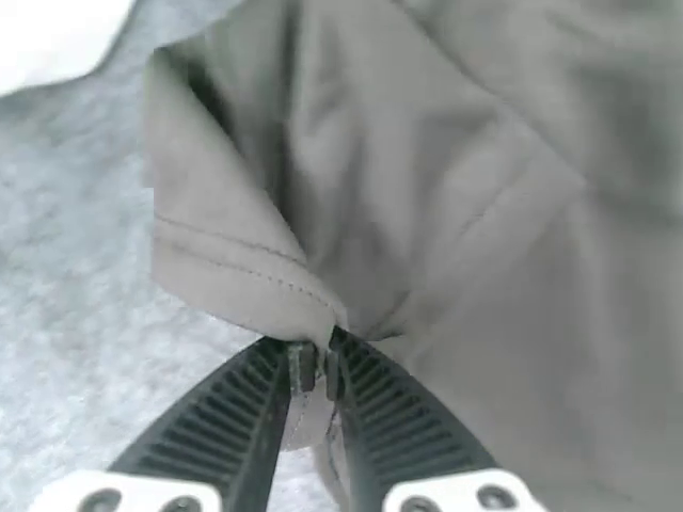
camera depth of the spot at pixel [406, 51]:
14 centimetres.
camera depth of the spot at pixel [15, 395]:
18 centimetres.
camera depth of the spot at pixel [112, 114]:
15 centimetres.
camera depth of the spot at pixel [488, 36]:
14 centimetres.
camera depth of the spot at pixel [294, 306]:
12 centimetres.
